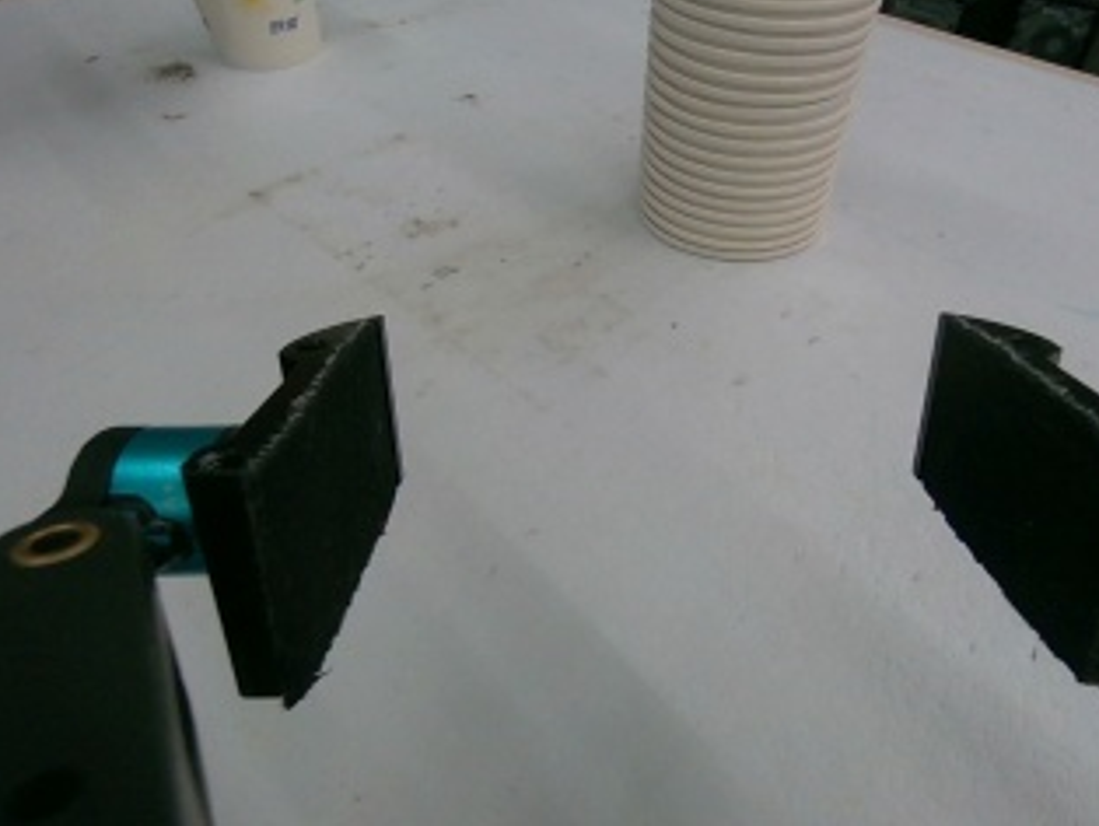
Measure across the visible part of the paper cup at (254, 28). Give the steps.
True span: about 5.2 cm
Edges: (211, 28), (320, 28)
Span in the image = 320 - 211 = 109 px
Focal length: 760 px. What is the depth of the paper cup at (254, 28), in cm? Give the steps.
Depth = focal length * true span / span in the image = 760 * 5.2 / 109 = 36.3 cm
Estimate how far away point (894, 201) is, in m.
0.304
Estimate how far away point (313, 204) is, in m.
0.298
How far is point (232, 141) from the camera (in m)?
0.334
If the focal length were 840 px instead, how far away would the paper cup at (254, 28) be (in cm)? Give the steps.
Depth = focal length * true span / span in the image = 840 * 5.2 / 109 = 40.1 cm
